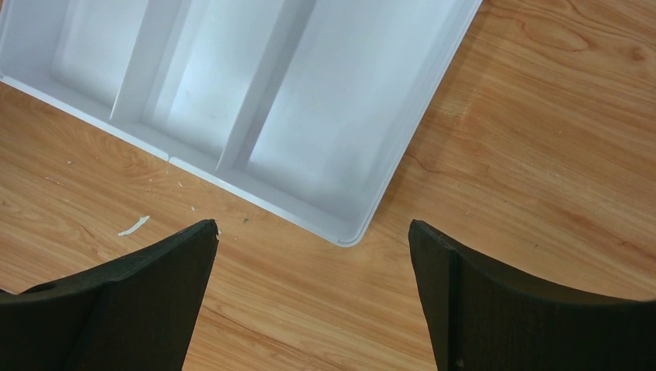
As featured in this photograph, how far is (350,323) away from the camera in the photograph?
0.267 metres

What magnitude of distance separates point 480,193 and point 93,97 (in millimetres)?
299

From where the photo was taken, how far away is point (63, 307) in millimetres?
63

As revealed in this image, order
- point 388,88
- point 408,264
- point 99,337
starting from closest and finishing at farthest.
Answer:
point 99,337
point 388,88
point 408,264

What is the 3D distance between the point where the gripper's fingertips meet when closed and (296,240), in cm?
11.5

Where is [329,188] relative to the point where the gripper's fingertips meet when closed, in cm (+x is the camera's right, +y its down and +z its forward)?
(0.9, -1.6, 9.9)

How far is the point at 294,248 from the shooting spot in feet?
0.856

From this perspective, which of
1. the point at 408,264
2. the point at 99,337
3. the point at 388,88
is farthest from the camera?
the point at 408,264

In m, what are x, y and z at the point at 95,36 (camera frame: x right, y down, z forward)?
(-0.171, -0.110, 0.245)

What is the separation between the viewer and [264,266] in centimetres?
26.6

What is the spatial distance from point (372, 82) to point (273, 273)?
16.5cm

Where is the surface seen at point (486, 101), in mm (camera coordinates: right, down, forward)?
(112, -57, 228)

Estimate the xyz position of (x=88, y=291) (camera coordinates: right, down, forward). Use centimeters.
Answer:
(-5.1, 2.3, 7.1)

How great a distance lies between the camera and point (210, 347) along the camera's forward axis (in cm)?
28.5

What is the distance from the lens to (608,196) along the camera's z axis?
23.0 centimetres

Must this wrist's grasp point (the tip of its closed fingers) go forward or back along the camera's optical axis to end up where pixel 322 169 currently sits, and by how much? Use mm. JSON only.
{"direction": "forward", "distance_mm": 97}

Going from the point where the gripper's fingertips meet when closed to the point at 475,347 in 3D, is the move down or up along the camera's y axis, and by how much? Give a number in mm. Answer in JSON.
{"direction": "down", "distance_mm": 23}

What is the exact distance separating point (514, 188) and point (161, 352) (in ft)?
0.771

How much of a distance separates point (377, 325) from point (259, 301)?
9.8cm

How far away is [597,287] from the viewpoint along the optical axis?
242mm

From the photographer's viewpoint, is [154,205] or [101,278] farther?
[154,205]

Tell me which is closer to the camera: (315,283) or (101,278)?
(101,278)

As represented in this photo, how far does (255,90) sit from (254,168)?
0.056 m

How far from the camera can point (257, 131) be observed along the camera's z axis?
246mm

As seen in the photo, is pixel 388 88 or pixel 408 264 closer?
pixel 388 88

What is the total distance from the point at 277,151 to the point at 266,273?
9.9 cm

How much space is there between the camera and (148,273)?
0.302 ft
